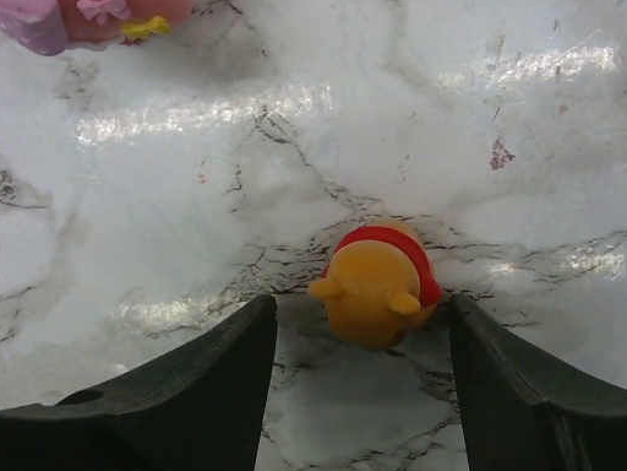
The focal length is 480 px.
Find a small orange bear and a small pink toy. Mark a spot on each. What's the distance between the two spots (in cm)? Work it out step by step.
Small orange bear: at (380, 292), depth ≈ 11.5 cm
Small pink toy: at (55, 0), depth ≈ 9.3 cm
Difference in the image plane ≈ 8.7 cm
Depth difference = 11.5 - 9.3 = 2.2 cm
Total distance = sqrt(difference in the image plane^2 + depth difference^2) = sqrt(8.7^2 + 2.2^2) = 9.0 cm
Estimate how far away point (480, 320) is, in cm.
12.0
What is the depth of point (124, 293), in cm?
15.6
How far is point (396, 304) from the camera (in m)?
0.114
